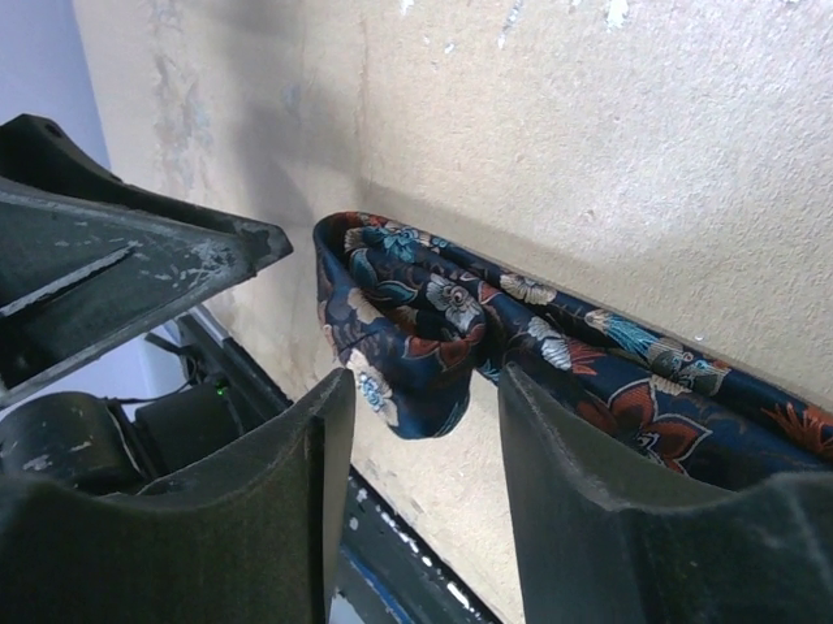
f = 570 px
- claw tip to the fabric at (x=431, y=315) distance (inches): 1.0
